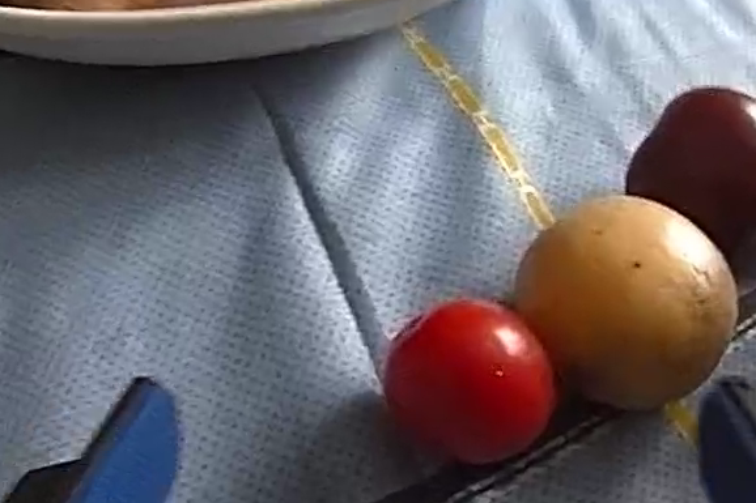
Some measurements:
In a photo editor, should I drag the small glossy red tomato at <470, 382> left or right to bring it horizontally closer to the dark purple-red plum?
Answer:
Right.
With y pointing up, when moving the mouse from the large pale tan round fruit at <627, 303> to the dark purple-red plum, is the vertical offset negative or positive?
Answer:
Positive.
Ignoring the half of the frame that the dark purple-red plum is in, which half remains to look at, left or right?
Answer:
Left.
To grab the small glossy red tomato at <470, 382> from the side while staying clear of the large pale tan round fruit at <627, 303>, approach from its left or right side, camera's view?
Answer:
Left.
